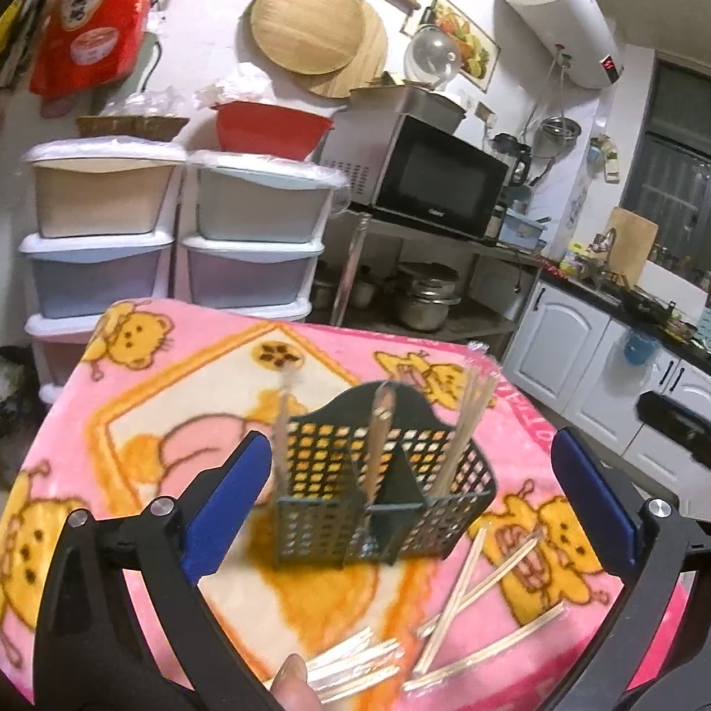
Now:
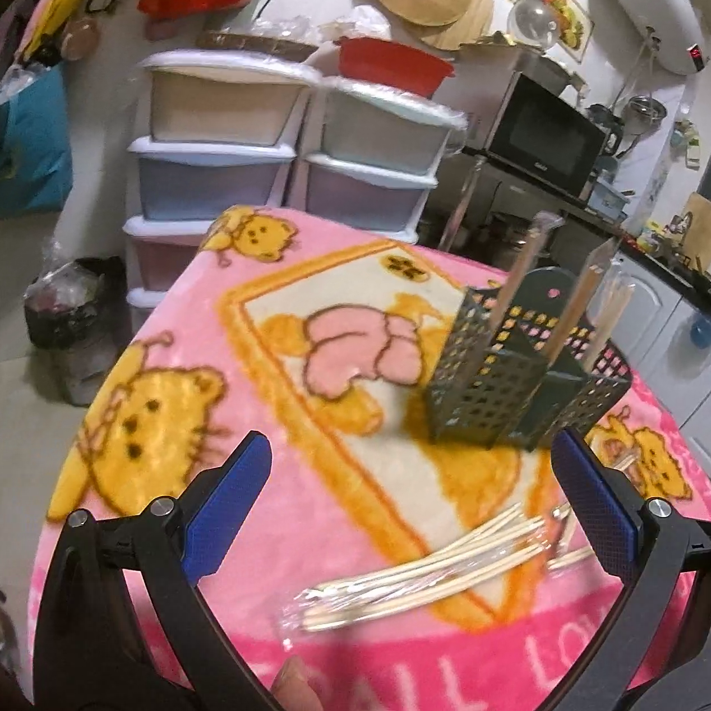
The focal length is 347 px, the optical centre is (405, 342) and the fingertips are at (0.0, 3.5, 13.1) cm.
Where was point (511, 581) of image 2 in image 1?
[361, 703]
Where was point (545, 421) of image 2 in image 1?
[395, 541]
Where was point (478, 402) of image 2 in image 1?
[305, 536]
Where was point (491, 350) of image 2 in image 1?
[288, 500]
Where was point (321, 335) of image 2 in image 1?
[174, 456]
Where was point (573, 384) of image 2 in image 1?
[413, 510]
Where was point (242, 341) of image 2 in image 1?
[104, 468]
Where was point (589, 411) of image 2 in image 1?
[451, 525]
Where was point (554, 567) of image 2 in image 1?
[412, 688]
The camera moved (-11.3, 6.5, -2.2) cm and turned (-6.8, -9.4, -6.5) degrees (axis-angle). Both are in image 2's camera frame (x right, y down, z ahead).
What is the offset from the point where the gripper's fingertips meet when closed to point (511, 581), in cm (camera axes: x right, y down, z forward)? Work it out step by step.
Same point in image 1: (361, 703)
Lens distortion: too large to triangulate
Depth ≈ 20.3 cm
Right of the camera ≈ 7.8 cm
Down from the camera ≈ 17.8 cm
From the fingertips = (right, down, depth) - fingertips = (7.8, 17.8, 20.3) - (0.0, 3.5, 13.1) = (7.8, 14.3, 7.2) cm
Between the fingers? no
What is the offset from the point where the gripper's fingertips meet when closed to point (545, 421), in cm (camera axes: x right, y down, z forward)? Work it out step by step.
Same point in image 1: (395, 541)
Lens distortion: too large to triangulate
Depth ≈ 30.2 cm
Right of the camera ≈ 13.1 cm
Down from the camera ≈ 7.5 cm
From the fingertips = (right, down, depth) - fingertips = (13.1, 7.5, 30.2) - (0.0, 3.5, 13.1) = (13.1, 4.0, 17.1) cm
Between the fingers? no
